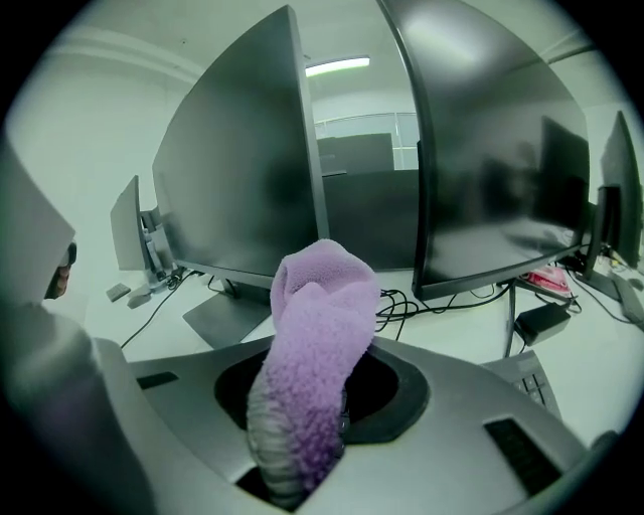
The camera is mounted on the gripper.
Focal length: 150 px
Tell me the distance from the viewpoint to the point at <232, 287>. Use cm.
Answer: Maybe 32.8 centimeters.
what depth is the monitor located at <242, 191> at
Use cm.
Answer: About 14.0 centimeters from the camera.
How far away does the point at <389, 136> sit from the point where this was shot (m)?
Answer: Looks like 0.449 meters.
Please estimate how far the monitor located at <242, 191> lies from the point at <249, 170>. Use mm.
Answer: Looks like 24 millimeters.
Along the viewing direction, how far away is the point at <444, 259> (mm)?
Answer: Approximately 112 millimeters.
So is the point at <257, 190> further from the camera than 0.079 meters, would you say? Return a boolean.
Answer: True
